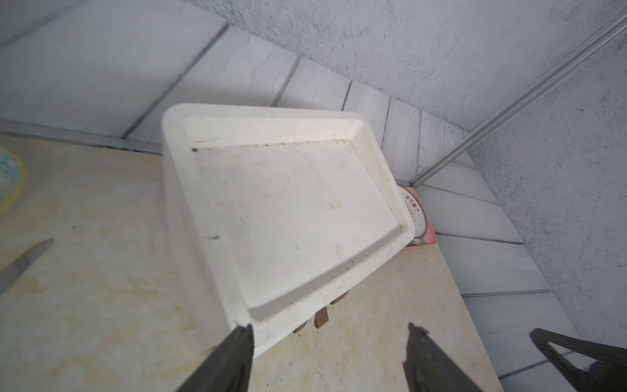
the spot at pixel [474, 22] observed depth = 45.5 cm
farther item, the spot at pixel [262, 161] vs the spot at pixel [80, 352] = The spot at pixel [80, 352]
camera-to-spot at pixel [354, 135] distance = 33.2 cm
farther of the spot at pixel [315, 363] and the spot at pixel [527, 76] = The spot at pixel [527, 76]
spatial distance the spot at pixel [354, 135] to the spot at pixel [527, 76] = 60.5 cm
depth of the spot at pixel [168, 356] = 31.3 cm
